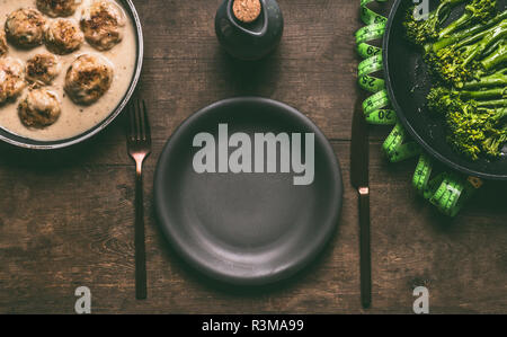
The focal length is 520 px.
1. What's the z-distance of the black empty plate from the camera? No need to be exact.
~22 inches.
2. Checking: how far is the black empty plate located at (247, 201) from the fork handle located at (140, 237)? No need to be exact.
~5 inches.
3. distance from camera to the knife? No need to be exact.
~22 inches.
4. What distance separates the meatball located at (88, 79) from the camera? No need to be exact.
~21 inches.
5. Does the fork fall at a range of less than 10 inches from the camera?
No.
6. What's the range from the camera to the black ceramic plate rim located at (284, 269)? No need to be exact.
~21 inches.
